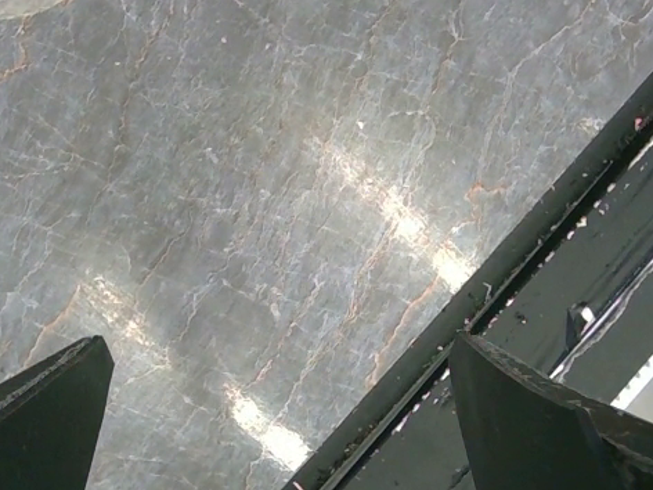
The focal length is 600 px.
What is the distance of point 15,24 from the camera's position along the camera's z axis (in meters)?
0.324

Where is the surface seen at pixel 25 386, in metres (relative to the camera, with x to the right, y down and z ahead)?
(-0.053, 0.025, 0.101)

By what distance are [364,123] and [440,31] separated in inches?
3.01

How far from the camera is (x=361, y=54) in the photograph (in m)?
0.376

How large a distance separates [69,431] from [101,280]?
0.247m

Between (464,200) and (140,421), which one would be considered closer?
(140,421)

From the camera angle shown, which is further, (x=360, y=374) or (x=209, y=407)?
(x=360, y=374)

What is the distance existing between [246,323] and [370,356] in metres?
0.085

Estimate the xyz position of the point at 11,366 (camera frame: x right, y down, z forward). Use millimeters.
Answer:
(-186, 71, 337)

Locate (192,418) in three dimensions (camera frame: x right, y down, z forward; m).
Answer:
(-0.084, 0.110, 0.367)

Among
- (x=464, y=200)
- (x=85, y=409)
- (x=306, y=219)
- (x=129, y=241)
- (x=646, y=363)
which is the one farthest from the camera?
(x=646, y=363)

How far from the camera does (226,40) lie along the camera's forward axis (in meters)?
0.354

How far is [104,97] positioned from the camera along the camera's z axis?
0.339m

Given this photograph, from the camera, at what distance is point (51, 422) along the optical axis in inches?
4.17

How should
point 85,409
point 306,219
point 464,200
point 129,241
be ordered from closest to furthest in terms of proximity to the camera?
point 85,409 → point 129,241 → point 306,219 → point 464,200

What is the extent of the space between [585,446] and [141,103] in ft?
1.040

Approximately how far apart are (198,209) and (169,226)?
0.020 metres

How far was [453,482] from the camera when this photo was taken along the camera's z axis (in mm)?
413

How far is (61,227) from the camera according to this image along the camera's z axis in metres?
0.339

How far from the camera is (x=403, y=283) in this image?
395mm

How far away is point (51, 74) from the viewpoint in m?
0.331

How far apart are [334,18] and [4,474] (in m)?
0.335

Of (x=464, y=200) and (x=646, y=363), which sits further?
(x=646, y=363)
